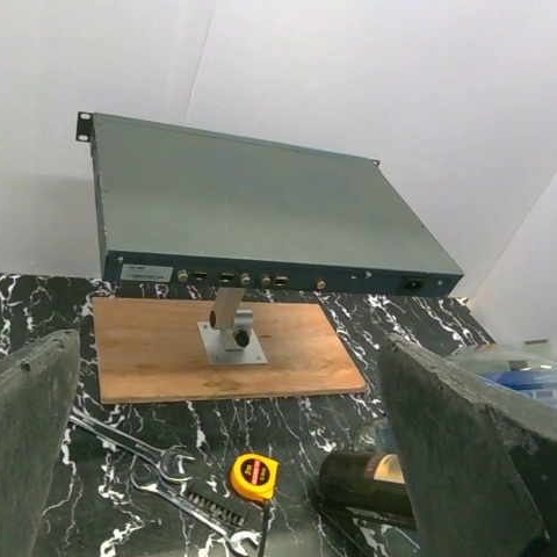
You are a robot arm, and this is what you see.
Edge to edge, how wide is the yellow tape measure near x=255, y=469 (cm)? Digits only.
5.7
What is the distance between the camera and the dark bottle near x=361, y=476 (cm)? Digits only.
59.9
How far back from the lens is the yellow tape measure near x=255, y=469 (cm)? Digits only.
64.9
